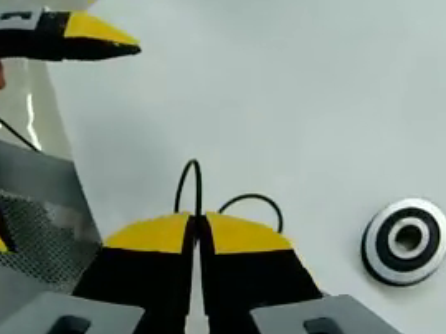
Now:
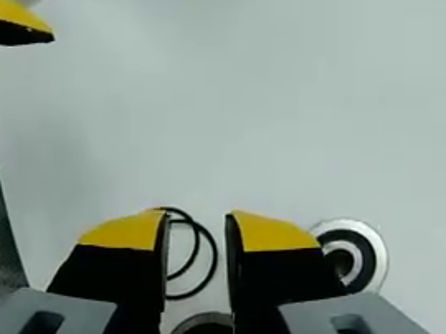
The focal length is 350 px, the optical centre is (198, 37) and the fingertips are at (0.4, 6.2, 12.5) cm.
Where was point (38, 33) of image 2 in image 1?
[125, 47]
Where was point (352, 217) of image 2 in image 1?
[420, 196]
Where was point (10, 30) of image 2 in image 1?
[97, 46]
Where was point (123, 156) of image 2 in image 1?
[207, 151]
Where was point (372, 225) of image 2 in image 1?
[437, 204]
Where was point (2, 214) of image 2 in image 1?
[87, 215]
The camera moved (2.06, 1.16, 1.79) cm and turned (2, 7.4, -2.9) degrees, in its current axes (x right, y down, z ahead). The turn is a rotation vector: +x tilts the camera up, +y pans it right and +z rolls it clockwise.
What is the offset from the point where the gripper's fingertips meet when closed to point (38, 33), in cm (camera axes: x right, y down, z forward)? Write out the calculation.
Same point in image 1: (125, 47)
Lens distortion: too large to triangulate
Depth ≈ 18.1 cm
Right of the camera ≈ -8.9 cm
Down from the camera ≈ -0.2 cm
From the fingertips = (right, down, depth) - fingertips = (-8.9, -0.2, 18.1) - (0.4, 6.2, 12.5) = (-9.3, -6.4, 5.6) cm
Would the fingertips close on that exact spot? no
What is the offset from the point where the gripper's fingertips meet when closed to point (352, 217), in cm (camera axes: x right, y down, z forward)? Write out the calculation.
Same point in image 1: (420, 196)
Lens distortion: too large to triangulate
Depth ≈ 13.9 cm
Right of the camera ≈ 7.3 cm
Down from the camera ≈ 8.5 cm
From the fingertips = (right, down, depth) - fingertips = (7.3, 8.5, 13.9) - (0.4, 6.2, 12.5) = (6.9, 2.3, 1.4) cm
Would the fingertips close on that exact spot? no
